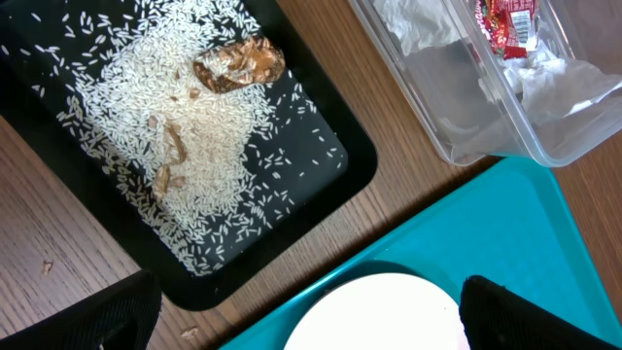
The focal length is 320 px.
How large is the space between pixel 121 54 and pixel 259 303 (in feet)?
0.746

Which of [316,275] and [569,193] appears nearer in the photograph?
[316,275]

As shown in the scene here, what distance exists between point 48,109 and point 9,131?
1.34 inches

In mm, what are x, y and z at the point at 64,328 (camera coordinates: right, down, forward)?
(-48, 29, 60)

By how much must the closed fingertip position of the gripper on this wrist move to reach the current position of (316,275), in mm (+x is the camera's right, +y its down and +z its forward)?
(4, 55, 187)

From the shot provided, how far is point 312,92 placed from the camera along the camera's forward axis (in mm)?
262

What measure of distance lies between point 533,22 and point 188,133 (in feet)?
1.047

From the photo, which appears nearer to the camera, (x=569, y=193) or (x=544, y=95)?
(x=544, y=95)

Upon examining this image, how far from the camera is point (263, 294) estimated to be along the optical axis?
0.273 metres

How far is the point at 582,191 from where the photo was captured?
1.123ft

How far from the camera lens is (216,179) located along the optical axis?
0.255 m

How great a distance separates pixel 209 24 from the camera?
0.809ft

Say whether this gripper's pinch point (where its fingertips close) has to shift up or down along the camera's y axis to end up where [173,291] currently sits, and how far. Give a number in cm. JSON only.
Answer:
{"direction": "down", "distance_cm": 4.9}

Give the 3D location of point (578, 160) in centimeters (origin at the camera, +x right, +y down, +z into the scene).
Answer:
(28.9, -1.7, 33.9)

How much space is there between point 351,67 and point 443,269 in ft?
0.694

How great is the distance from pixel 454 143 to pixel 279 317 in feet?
0.730

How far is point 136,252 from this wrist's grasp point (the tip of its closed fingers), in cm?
17.3

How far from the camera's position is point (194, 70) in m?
0.242

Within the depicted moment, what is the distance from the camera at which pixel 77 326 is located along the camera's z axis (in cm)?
6.3

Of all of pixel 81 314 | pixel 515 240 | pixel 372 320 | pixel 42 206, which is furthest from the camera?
pixel 515 240

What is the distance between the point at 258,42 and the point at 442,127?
0.586 ft

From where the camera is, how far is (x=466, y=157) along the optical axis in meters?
0.295

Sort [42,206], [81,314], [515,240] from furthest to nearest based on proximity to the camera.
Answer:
[515,240] > [42,206] > [81,314]

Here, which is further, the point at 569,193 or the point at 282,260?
the point at 569,193

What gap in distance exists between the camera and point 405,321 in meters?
0.295

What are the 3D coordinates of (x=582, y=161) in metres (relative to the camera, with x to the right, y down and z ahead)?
(0.294, -0.016, 0.340)

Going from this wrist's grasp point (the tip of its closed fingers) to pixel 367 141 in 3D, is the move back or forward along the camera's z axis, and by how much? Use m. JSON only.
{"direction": "forward", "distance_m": 0.150}
